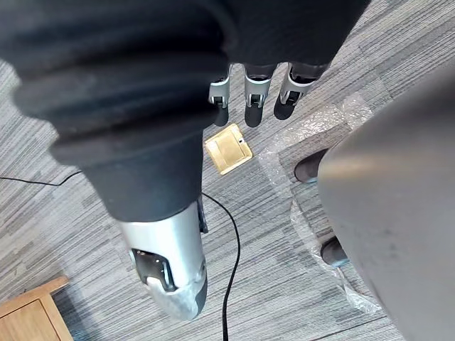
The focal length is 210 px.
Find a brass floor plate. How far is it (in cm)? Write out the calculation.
Location: (228, 149)
Edge pixels: (219, 133), (237, 165)
Span in the image = sqrt((237 - 219)^2 + (165 - 133)^2) = 37 px
Physical span: about 11.2 cm
Depth = focal length * physical span / span in the image = 210 * 11.2 / 37 = 63.6 cm
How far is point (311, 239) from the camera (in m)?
0.593
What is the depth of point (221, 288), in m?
0.671
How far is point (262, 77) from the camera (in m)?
0.136
